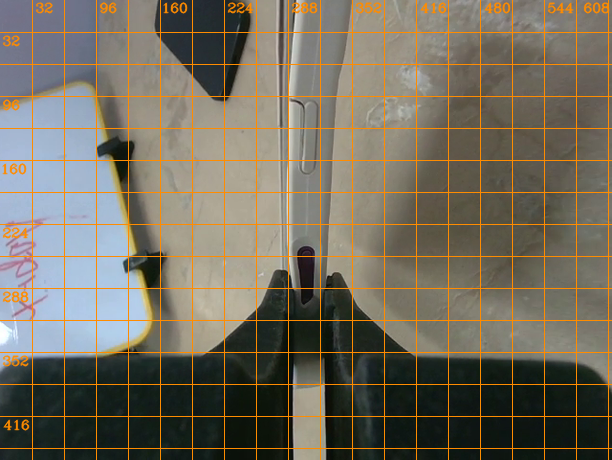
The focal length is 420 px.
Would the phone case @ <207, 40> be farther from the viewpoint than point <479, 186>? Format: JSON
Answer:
{"estimate": true}
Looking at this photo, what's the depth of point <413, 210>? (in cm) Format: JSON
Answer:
{"estimate_cm": 19.6}
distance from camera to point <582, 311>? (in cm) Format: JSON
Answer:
{"estimate_cm": 14.3}
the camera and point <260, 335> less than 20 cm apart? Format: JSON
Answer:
{"estimate": true}
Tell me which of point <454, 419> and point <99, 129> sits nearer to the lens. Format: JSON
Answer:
{"estimate": "point <454, 419>"}
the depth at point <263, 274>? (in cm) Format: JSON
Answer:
{"estimate_cm": 30.1}
